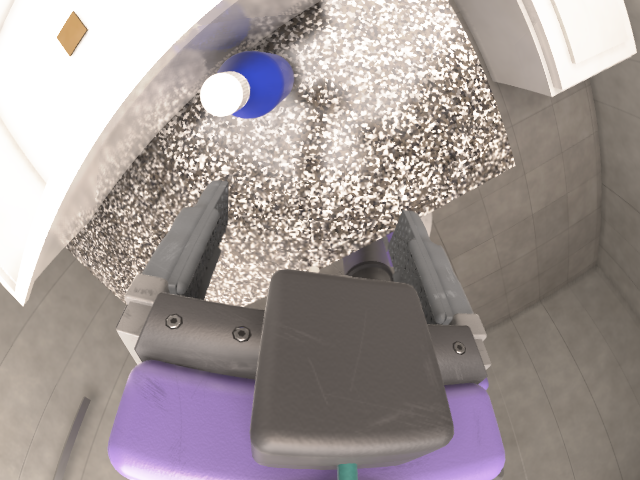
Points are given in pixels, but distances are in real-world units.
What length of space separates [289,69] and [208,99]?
152 millimetres

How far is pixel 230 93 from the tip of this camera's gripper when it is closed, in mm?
105

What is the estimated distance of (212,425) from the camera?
0.151 feet

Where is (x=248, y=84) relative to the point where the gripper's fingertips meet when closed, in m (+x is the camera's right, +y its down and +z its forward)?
(-0.049, -0.101, 0.028)

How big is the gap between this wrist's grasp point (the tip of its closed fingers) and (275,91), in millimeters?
143

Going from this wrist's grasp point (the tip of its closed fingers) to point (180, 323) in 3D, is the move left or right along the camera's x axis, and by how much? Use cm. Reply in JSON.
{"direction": "left", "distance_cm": 3.1}

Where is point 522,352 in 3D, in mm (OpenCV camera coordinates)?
(1524, 847, 1676)

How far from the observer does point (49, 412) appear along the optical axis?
0.751 m

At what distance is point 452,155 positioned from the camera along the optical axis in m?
0.372

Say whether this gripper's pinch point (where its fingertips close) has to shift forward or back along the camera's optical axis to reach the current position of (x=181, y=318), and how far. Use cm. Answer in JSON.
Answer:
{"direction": "back", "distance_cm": 9.3}

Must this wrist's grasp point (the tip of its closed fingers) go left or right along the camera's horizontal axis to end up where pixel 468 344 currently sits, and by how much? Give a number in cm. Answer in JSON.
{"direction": "right", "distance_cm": 4.8}

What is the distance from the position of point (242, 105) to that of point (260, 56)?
7.0cm

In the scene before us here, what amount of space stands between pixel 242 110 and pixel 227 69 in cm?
3.8

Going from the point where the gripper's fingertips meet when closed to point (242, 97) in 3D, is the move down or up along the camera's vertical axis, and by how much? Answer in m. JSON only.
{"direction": "up", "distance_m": 0.084}

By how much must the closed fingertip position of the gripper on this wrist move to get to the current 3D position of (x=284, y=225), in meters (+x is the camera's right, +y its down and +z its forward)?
(-0.052, -0.009, 0.288)

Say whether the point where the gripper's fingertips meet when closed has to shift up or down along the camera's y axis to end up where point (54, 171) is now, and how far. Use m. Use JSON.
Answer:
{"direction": "up", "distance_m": 0.041}

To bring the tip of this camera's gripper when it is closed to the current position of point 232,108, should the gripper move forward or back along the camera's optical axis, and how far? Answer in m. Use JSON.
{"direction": "forward", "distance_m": 0.020}

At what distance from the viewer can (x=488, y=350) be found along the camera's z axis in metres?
1.879

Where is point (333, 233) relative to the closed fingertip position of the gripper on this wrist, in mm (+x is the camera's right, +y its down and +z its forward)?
(25, 3, 295)

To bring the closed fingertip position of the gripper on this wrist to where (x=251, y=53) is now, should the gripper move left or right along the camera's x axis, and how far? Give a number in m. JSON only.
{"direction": "left", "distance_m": 0.057}
